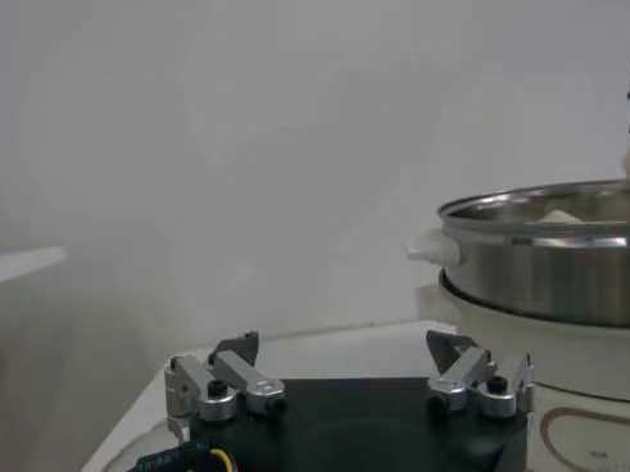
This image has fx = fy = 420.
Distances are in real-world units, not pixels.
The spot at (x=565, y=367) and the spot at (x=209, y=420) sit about 26cm from each other.
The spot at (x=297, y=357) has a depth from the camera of 64cm.
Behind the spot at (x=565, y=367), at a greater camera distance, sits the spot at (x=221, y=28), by 35cm.
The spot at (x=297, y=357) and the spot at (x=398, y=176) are 33cm apart.
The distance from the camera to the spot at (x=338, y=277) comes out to 71cm.
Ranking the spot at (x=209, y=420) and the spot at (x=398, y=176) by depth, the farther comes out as the spot at (x=398, y=176).
